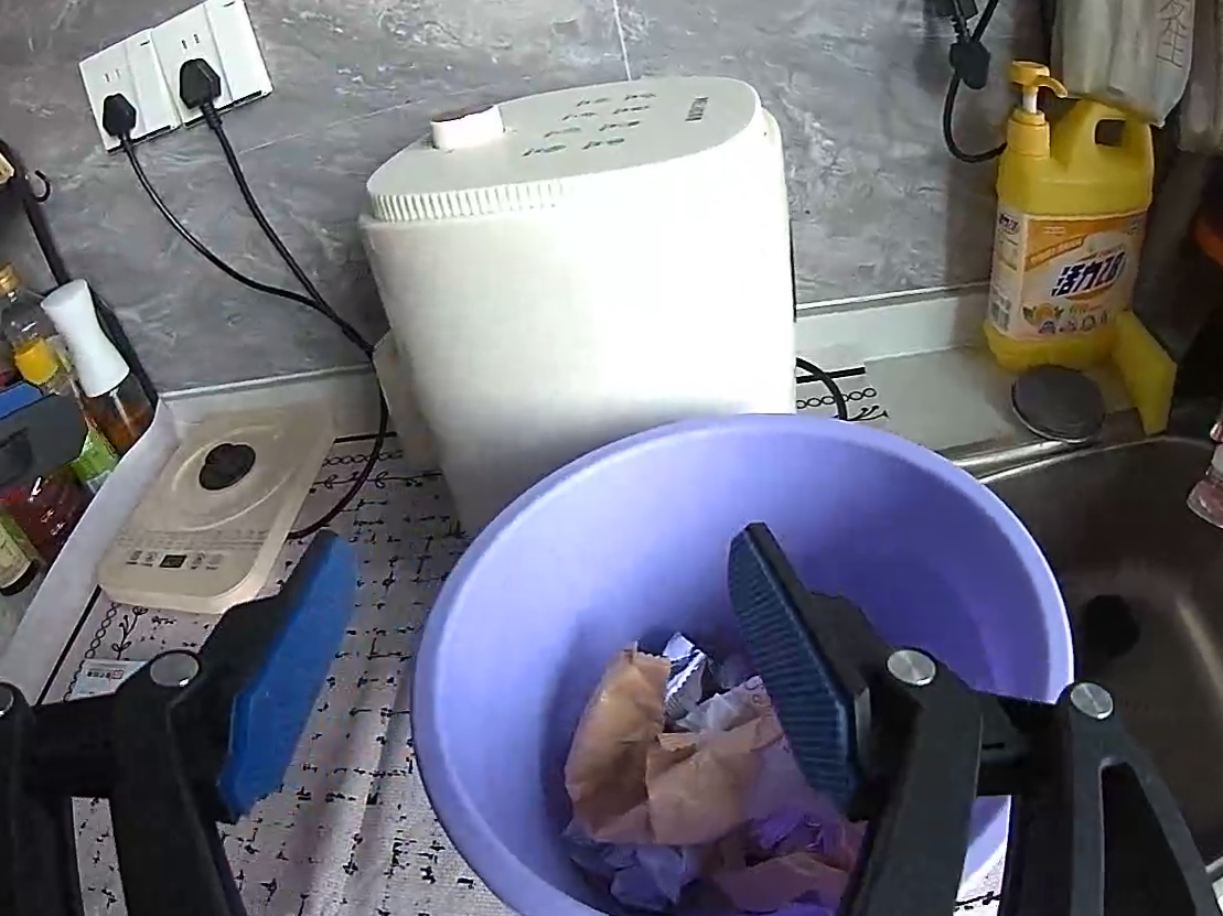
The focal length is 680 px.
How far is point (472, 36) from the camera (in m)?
0.430
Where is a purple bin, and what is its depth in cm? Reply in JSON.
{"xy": [614, 555], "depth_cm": 25.8}
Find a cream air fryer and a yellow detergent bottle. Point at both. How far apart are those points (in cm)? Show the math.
Cream air fryer: pixel (578, 261), depth: about 25.8 cm
Yellow detergent bottle: pixel (1074, 196), depth: about 35.6 cm
Offset in the image plane: about 36.9 cm
Depth offset = 35.6 - 25.8 = 9.8 cm
Total distance = sqrt(offset in the image plane^2 + depth offset^2) = sqrt(36.9^2 + 9.8^2) = 38.2 cm
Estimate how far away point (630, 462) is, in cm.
24.7
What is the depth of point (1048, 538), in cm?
40.4
